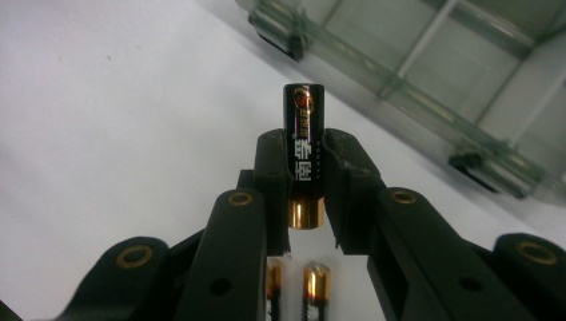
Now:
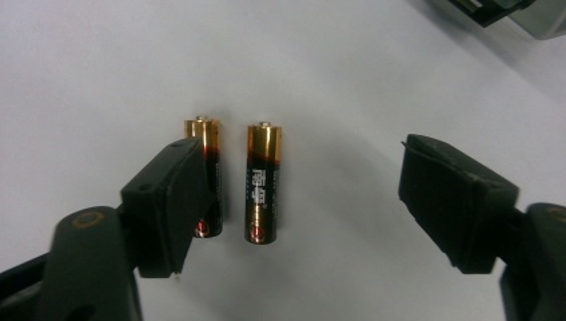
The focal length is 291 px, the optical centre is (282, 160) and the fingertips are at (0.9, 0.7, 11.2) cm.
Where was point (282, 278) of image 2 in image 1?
out of view
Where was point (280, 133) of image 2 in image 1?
[329, 275]
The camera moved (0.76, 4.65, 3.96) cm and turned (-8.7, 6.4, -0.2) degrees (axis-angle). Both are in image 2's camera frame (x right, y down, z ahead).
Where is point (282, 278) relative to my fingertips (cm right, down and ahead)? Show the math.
Match in image 1: out of view, so can't triangulate
Estimated depth ≈ 13.7 cm
Right of the camera = (x − centre x) × depth / focal length = (282 − 282) × 13.7 / 291 = 0.0 cm
Down from the camera = (y − centre y) × depth / focal length = (278 − 160) × 13.7 / 291 = 5.6 cm
Offset = (right, down, depth) − fingertips = (0.0, 5.6, 13.7) − (0.9, 0.7, 11.2) = (-0.9, 4.9, 2.5) cm
If I closed now, would that point be between the fingertips? no
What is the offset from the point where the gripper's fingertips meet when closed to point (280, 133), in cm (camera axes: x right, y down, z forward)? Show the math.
Match in image 1: (329, 275)
Lens distortion: small
Corrected for the turn = (329, 275) rotated by (8.7, -6.4, 0.2) degrees = (294, 226)
Parallax in y = 226 − 133 = 93 px
Pixels from centre = 226 − 160 = 66 px
Depth = (focal length × move down − pixels from centre × move ahead) / parallax = (291 × 4.65 − 66 × 3.96) / 93 = (1353.15 − 261.36) / 93 = 1091.79 / 93 = 11.7 cm
Right of the camera = (x − centre x) × depth / focal length = (280 − 282) × 11.7 / 291 = -0.1 cm
Down from the camera = (y − centre y) × depth / focal length = (133 − 160) × 11.7 / 291 = -1.1 cm
Offset = (right, down, depth) − fingertips = (-0.1, -1.1, 11.7) − (0.9, 0.7, 11.2) = (-1.0, -1.8, 0.5) cm
If I closed now, would that point be between the fingertips? maybe
